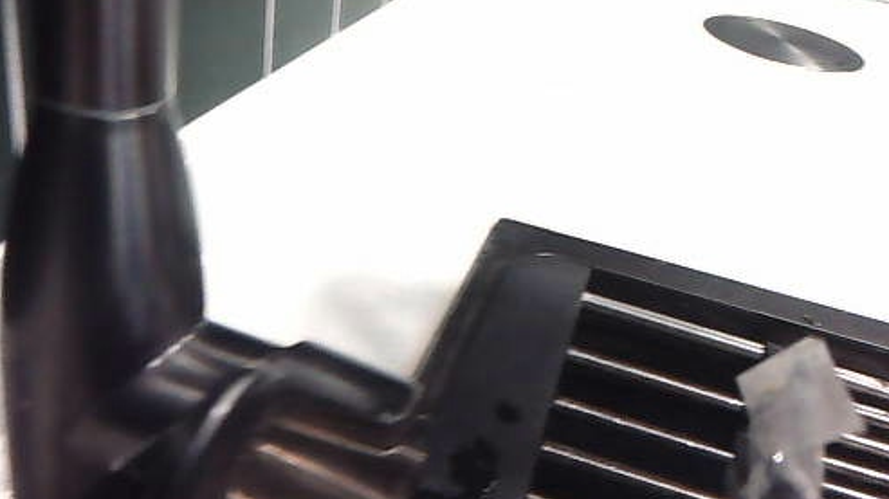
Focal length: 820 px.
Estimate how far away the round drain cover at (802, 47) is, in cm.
82.0
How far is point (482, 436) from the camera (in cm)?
28.0
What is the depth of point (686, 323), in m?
0.383
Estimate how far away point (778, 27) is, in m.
0.909
